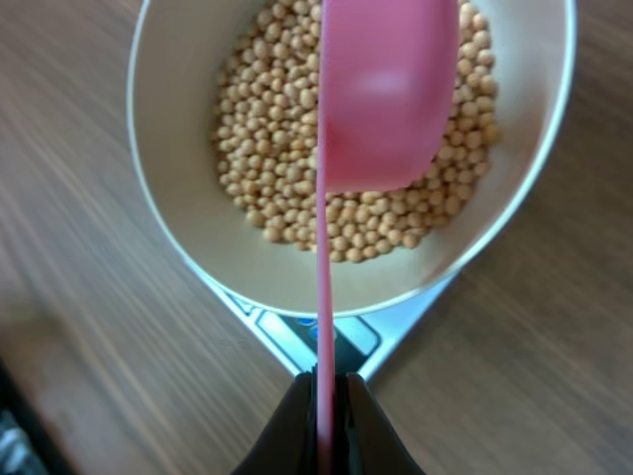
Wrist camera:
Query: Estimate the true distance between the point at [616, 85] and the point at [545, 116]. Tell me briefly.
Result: roughly 4.2in
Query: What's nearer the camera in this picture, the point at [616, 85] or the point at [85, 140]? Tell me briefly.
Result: The closer one is the point at [616, 85].
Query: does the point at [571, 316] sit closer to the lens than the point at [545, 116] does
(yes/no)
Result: no
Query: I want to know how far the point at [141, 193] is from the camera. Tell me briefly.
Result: About 13.0in from the camera.
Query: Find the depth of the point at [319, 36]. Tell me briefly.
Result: Roughly 7.5in.
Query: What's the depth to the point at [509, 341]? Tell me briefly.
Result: The depth is 8.4in.
